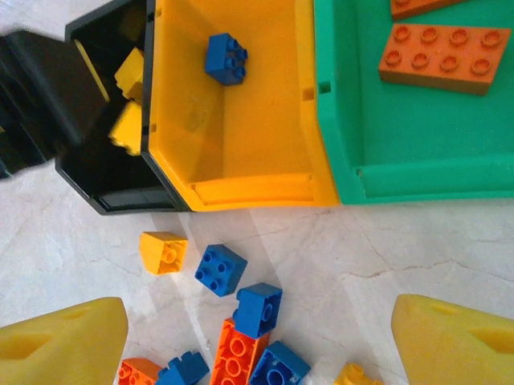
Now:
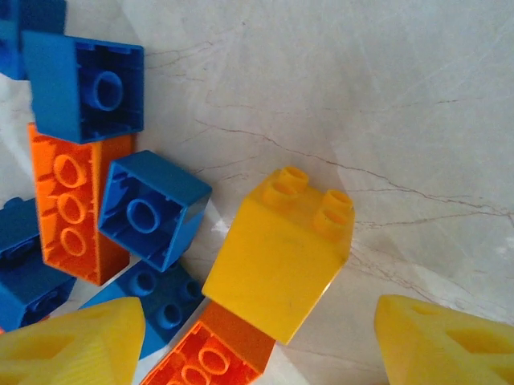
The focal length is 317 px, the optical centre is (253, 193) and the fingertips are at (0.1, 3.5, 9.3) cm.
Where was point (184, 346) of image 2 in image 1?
out of view
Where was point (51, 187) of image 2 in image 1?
[223, 352]
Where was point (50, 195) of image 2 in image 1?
[220, 356]
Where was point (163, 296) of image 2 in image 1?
out of view
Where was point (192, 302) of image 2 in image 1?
out of view
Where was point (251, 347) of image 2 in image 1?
out of view
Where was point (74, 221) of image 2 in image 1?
[233, 375]
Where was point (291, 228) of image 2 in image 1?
out of view
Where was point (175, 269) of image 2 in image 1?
out of view
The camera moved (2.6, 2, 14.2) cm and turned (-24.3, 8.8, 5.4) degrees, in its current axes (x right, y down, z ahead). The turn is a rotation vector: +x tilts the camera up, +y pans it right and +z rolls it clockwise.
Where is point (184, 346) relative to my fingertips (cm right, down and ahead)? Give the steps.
Match in image 1: out of view, so can't triangulate
Depth: about 13.2 cm
Right of the camera = (x - centre x) * depth / focal length = (184 - 253) * 13.2 / 317 = -2.9 cm
Down from the camera = (y - centre y) * depth / focal length = (346 - 193) * 13.2 / 317 = 6.4 cm
Offset = (right, down, depth) - fingertips = (-2.9, 6.4, 13.2) - (0.1, 3.5, 9.3) = (-3.0, 2.9, 3.9) cm
Between the fingers? no
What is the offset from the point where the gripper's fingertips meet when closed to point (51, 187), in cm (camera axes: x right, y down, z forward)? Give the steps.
Match in image 1: (223, 352)
Lens distortion: small
Corrected for the turn = (223, 352) rotated by (24.3, -8.8, -5.4) degrees = (186, 212)
Disparity in x = 186 - 51 = 135 px
Pixels from centre = 186 - 253 = -67 px
Depth = (focal length * move right - pixels from centre * move ahead) / disparity = (317 * 2.6 - (-67) * 14.2) / 135 = (824.2 - (-951.4)) / 135 = 1775.6 / 135 = 13.2 cm
Right of the camera = (x - centre x) * depth / focal length = (51 - 253) * 13.2 / 317 = -8.4 cm
Down from the camera = (y - centre y) * depth / focal length = (187 - 193) * 13.2 / 317 = -0.2 cm
Offset = (right, down, depth) - fingertips = (-8.4, -0.2, 13.2) - (0.1, 3.5, 9.3) = (-8.5, -3.7, 3.9) cm
Between the fingers? no
